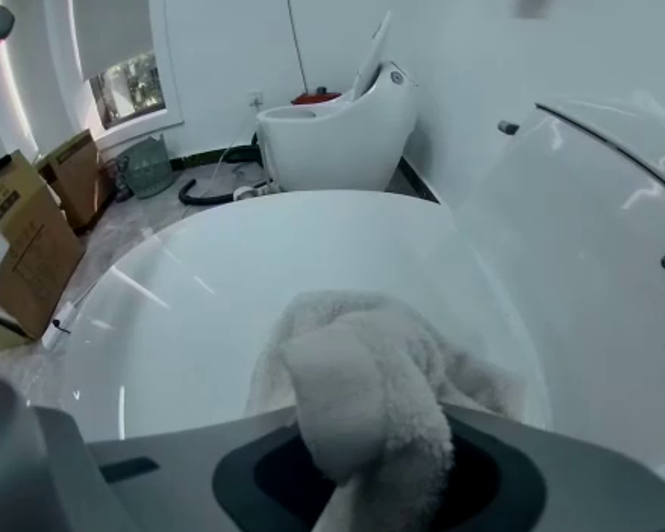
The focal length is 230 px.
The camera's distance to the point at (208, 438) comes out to sixty-three millimetres.
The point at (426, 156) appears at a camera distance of one thousand fifty-two millimetres.
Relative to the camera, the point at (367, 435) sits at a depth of sixty millimetres.
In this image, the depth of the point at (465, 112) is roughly six hundred eighty-nine millimetres.
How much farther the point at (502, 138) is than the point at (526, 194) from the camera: three hundred thirty-seven millimetres.
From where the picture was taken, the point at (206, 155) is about one thousand five hundred forty millimetres away.
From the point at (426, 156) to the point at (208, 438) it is one thousand two hundred seventy-three millimetres.
